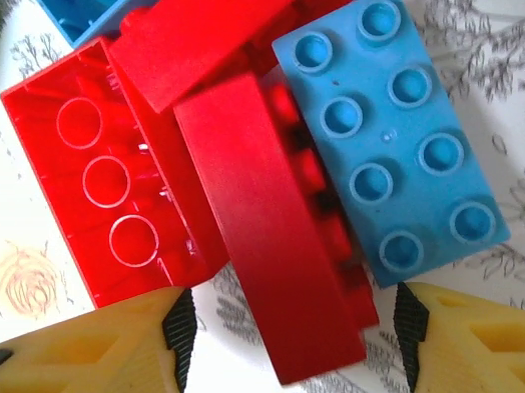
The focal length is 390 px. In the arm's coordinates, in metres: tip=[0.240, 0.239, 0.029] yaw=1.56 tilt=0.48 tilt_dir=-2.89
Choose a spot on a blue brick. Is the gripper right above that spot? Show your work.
Blue brick: pixel (393, 139)
Spot straight below the gripper: (295, 302)
Gap right in the image ≈ 0.024 m
Gap up in the image ≈ 0.038 m
Image right, in the arm's axes = (cos(yaw), sin(yaw)) = (cos(1.56), sin(1.56)) = (0.011, 1.000)
Image up, in the arm's axes = (-sin(yaw), cos(yaw)) = (-1.000, 0.011)
Move = gap right × image right + gap up × image up = 0.024 × (0.011, 1.000) + 0.038 × (-1.000, 0.011) = (-0.038, 0.024) m
Goal = tip + move = (0.240, 0.239) + (-0.038, 0.024) = (0.202, 0.263) m
Length of the move = √((-0.038)² + 0.024²) = 0.045 m
Lined up (within 0.02 m)? 0.045 ≥ 0.02, so no
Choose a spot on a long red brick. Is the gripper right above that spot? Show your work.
Long red brick: pixel (268, 244)
Spot straight below the gripper: (295, 302)
Gap right in the image ≈ -0.004 m
Gap up in the image ≈ 0.016 m
Image right, in the arm's axes = (cos(yaw), sin(yaw)) = (cos(1.56), sin(1.56)) = (0.011, 1.000)
Image up, in the arm's axes = (-sin(yaw), cos(yaw)) = (-1.000, 0.011)
Move = gap right × image right + gap up × image up = -0.004 × (0.011, 1.000) + 0.016 × (-1.000, 0.011) = (-0.016, -0.004) m
Goal = tip + move = (0.240, 0.239) + (-0.016, -0.004) = (0.224, 0.235) m
Length of the move = √((-0.016)² + (-0.004)²) = 0.016 m
Lined up (within 0.02 m)? 0.016 < 0.02, so yes
